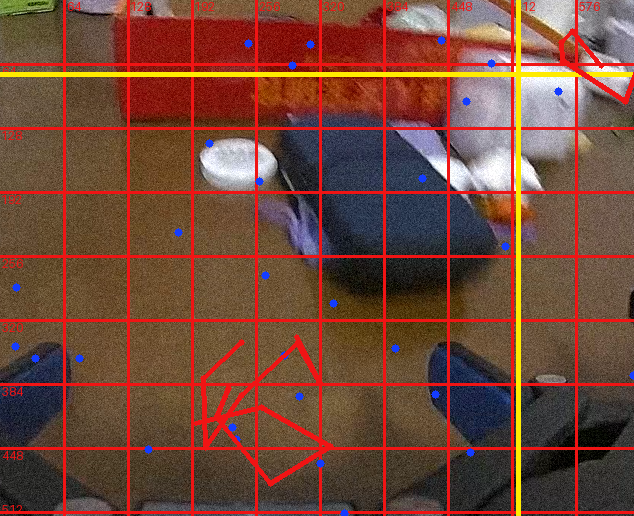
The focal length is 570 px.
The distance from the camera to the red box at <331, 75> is 0.347 m.
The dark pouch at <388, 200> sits 0.249 m from the camera.
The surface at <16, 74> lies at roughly 0.405 m from the camera.
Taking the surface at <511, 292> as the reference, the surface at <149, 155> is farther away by 0.060 m.
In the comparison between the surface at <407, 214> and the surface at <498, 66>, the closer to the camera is the surface at <407, 214>.
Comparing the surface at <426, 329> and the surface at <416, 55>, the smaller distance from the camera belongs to the surface at <426, 329>.
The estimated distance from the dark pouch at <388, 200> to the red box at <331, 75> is 0.135 m.
